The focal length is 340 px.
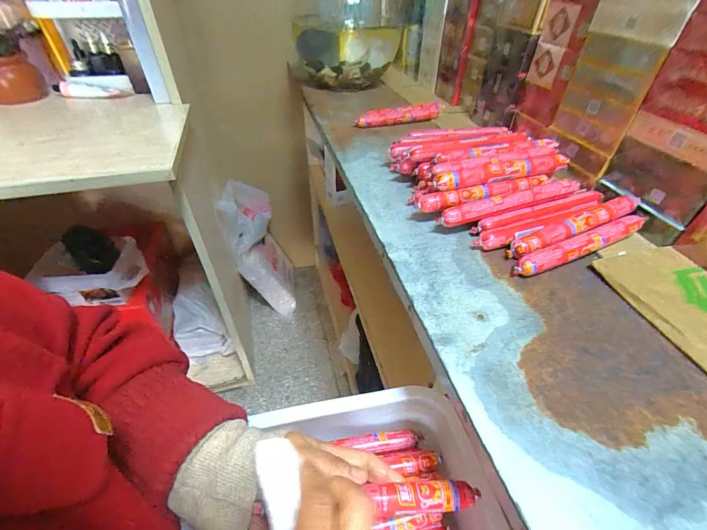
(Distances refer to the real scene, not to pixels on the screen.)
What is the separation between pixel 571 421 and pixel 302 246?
1230 millimetres

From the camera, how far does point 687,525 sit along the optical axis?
17.3 cm

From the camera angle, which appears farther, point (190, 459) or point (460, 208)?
point (460, 208)

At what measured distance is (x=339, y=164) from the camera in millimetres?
476

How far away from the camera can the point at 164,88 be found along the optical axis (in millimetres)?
657

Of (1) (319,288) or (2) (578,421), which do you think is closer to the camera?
(2) (578,421)

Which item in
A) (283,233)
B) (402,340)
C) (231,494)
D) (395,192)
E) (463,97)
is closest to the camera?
(231,494)

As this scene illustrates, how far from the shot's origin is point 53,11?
64.3 centimetres

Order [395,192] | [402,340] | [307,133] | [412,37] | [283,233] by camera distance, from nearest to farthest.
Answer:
[395,192] → [412,37] → [307,133] → [402,340] → [283,233]

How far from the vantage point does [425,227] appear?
36.9cm

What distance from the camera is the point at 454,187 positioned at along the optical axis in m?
0.357

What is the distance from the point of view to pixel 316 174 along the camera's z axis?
3.627ft

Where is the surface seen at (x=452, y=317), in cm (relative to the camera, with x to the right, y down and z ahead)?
(8.1, 4.3, 27.5)

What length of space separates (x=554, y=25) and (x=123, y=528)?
2.245 feet

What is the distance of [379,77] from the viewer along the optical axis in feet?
2.559

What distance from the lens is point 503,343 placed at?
256mm

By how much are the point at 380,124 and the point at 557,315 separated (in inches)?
17.93

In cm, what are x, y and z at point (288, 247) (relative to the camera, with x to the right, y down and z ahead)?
(-27.3, -7.3, 140.6)

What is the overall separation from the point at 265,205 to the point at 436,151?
791mm

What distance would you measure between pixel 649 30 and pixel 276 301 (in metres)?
1.152

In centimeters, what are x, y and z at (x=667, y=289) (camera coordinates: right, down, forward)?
(27.4, 2.2, 29.2)

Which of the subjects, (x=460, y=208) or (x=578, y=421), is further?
(x=460, y=208)

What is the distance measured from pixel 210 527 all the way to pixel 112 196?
3.596 ft
